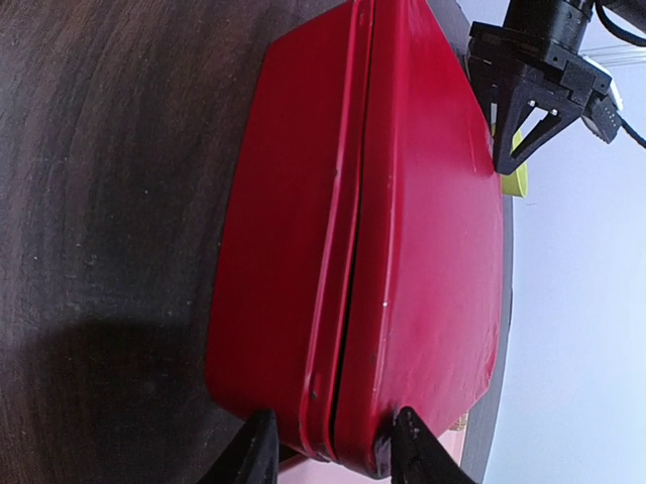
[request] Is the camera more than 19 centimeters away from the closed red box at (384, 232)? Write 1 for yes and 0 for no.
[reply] 0
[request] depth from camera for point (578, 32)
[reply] approximately 15.0 centimeters
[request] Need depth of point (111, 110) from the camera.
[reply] approximately 9.3 centimeters
